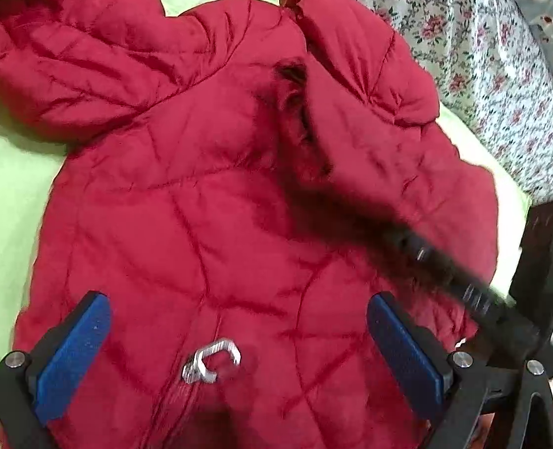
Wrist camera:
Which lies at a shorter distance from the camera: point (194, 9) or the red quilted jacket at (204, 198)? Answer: The red quilted jacket at (204, 198), it seems.
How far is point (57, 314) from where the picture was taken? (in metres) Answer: Looks like 0.101 metres.
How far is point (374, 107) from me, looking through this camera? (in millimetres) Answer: 318 millimetres.
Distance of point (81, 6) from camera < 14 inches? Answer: Yes.
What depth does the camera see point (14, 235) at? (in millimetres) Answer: 123 millimetres, roughly.
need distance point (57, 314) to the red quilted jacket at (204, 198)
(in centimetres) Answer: Just about 10.4 centimetres.
